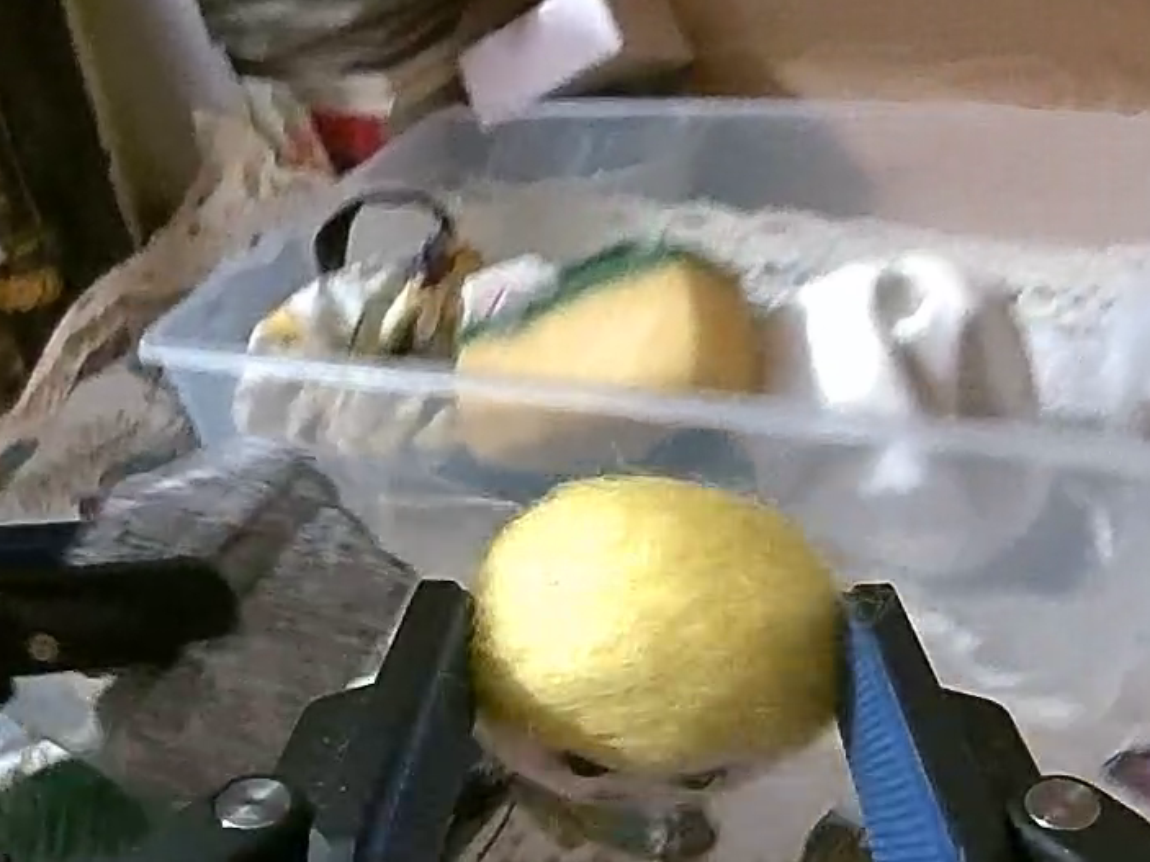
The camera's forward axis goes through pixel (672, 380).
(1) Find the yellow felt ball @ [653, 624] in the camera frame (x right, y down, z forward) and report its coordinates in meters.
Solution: [0.000, 0.026, 0.102]
